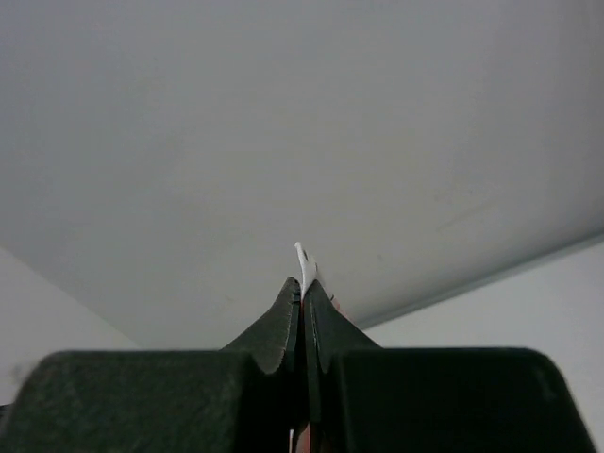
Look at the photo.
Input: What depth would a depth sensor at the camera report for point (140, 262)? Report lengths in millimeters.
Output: 867
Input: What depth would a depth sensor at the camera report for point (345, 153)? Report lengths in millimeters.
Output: 681
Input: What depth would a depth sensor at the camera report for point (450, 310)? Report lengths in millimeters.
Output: 760
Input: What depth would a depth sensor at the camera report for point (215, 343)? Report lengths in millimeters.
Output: 1021
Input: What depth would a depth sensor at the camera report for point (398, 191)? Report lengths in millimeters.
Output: 720
